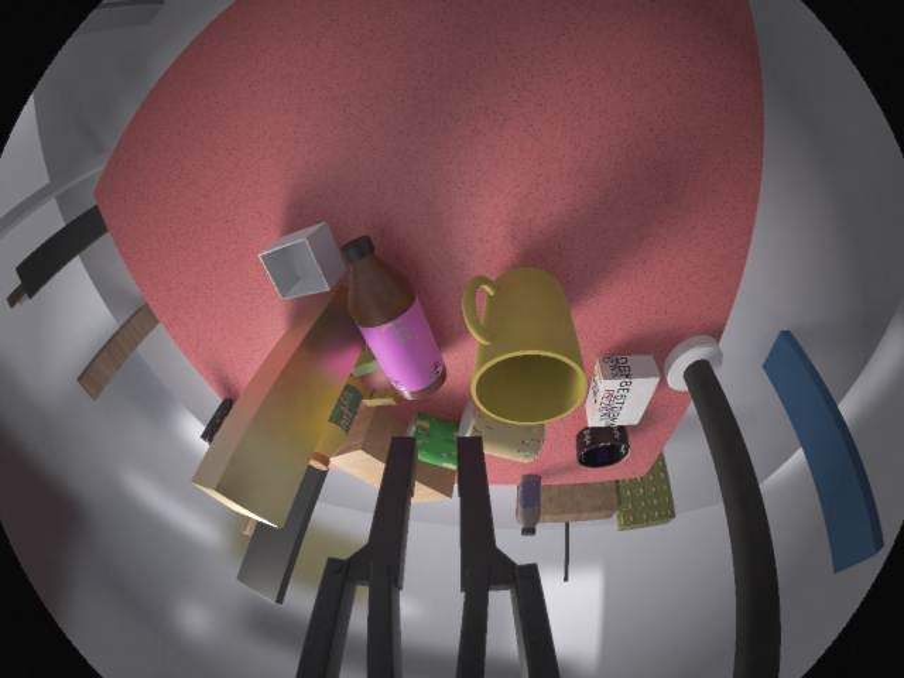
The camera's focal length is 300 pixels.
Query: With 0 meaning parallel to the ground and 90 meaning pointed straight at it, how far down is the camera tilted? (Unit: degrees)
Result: 47
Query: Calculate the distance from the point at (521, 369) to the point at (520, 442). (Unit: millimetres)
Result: 139
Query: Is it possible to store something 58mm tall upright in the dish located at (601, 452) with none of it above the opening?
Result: no
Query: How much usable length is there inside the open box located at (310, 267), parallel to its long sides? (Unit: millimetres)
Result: 69
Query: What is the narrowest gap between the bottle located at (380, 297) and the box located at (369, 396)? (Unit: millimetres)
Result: 68
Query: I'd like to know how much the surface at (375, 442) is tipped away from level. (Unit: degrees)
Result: 90
